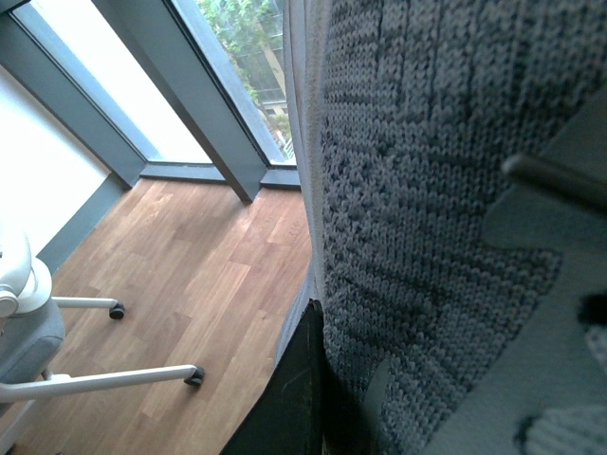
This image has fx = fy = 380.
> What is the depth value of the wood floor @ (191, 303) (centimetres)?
~113cm
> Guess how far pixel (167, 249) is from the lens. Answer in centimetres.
~136cm
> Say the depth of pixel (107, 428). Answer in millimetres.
~953mm
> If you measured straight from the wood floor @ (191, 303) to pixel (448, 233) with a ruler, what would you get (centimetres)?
~114cm
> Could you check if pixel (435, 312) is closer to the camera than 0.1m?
yes
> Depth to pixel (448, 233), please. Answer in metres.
~0.06m
